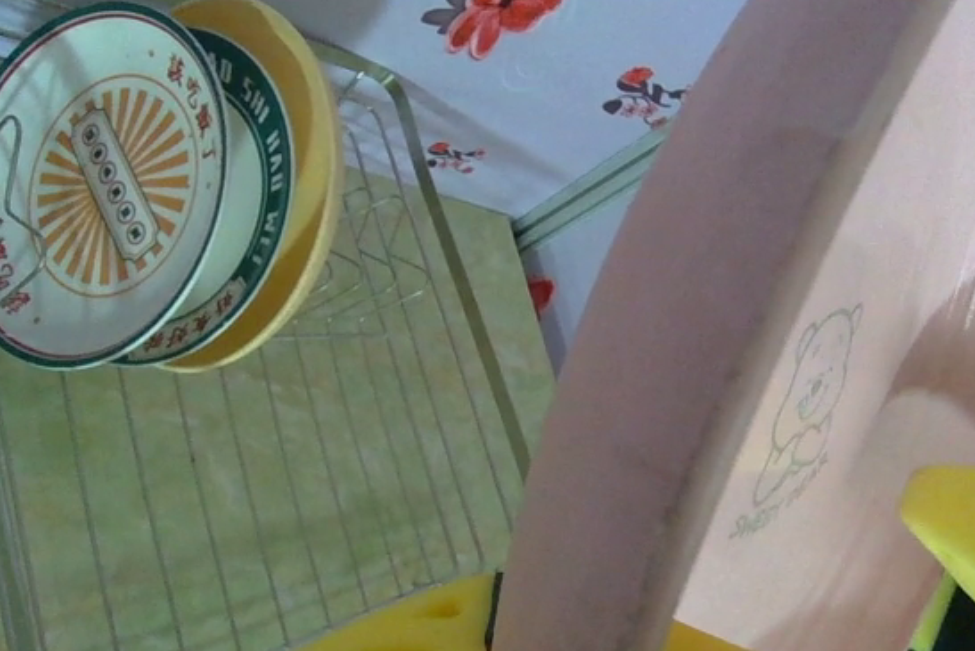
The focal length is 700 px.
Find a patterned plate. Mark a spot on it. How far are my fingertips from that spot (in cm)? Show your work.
Where the fingertips would meet: pixel (535, 577), depth ≈ 9.5 cm
Patterned plate: pixel (102, 109), depth ≈ 35.1 cm
Ahead = object depth - fingertip depth = 35.1 - 9.5 = 25.6 cm
Right of the fingertips ≈ -21.6 cm
Down from the fingertips ≈ -15.5 cm
Straight-line distance = sqrt(ahead^2 + right^2 + down^2) = sqrt(25.6^2 + (-21.6)^2 + (-15.5)^2) = 36.9 cm
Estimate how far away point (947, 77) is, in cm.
11.1
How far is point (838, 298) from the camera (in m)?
0.12
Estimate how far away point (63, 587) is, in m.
0.35
